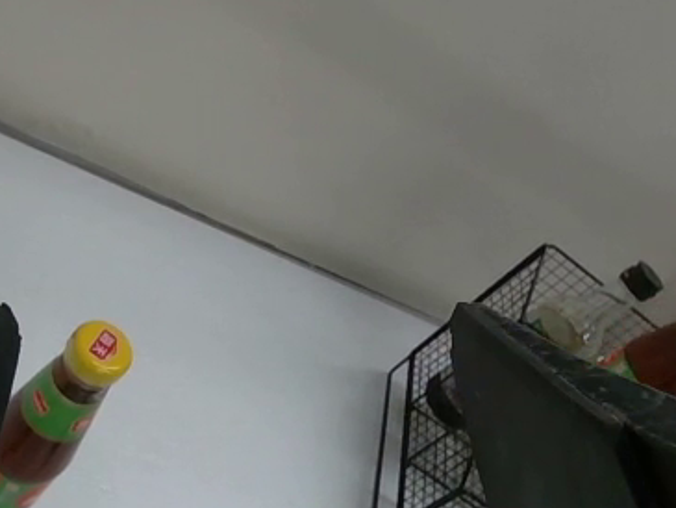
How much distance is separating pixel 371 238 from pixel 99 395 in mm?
549

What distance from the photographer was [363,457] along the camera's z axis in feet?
2.318

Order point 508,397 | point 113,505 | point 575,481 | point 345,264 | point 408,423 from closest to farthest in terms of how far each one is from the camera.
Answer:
1. point 575,481
2. point 508,397
3. point 113,505
4. point 408,423
5. point 345,264

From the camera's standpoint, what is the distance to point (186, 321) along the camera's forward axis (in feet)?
2.195

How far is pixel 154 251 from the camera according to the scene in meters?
0.704

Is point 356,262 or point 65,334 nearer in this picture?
point 65,334

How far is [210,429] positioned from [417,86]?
0.392 meters

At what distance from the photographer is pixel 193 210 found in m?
0.798

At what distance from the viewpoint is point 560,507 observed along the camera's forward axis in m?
0.102

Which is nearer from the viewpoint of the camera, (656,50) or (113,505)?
(113,505)

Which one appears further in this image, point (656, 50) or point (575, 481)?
point (656, 50)

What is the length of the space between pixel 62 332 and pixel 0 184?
0.529 ft

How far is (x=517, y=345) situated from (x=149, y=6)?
23.62 inches

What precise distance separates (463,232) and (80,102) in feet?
1.546

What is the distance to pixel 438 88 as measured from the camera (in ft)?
2.447

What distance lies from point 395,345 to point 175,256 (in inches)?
11.62

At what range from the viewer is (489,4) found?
691 mm

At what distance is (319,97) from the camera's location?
73.0cm

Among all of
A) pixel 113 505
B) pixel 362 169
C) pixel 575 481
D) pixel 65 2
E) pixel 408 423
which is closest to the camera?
pixel 575 481

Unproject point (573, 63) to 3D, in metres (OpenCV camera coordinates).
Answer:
(0.236, -0.192, 0.754)

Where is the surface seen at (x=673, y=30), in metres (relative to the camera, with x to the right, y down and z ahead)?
(0.330, -0.222, 0.747)

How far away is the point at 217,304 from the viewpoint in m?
0.714

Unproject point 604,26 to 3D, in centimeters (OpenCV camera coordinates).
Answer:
(25.8, -22.2, 73.0)
